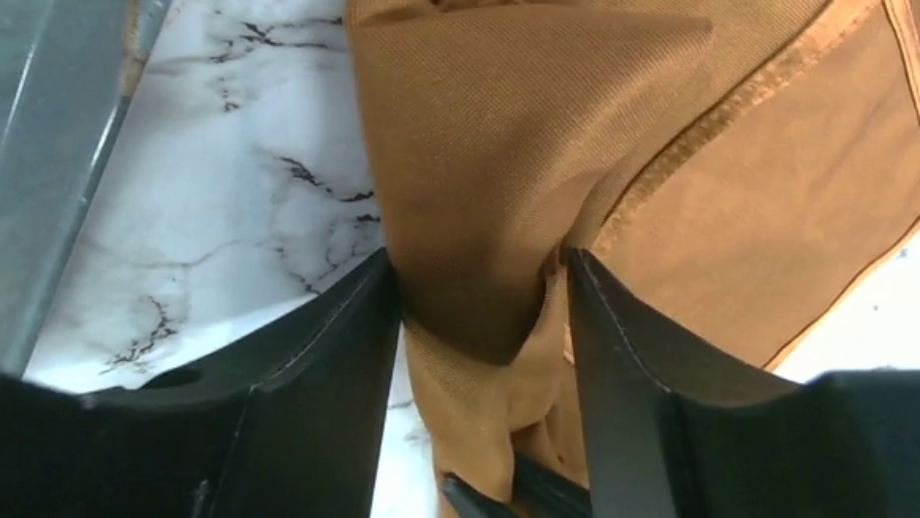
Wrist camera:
Is the soft rust-brown cloth napkin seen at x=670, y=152 on the left or right of the gripper as seen in the photo? right
Determine if the end effector, advanced 61 mm along its pointing direction, would still be short of the soft rust-brown cloth napkin. (Y/N) N
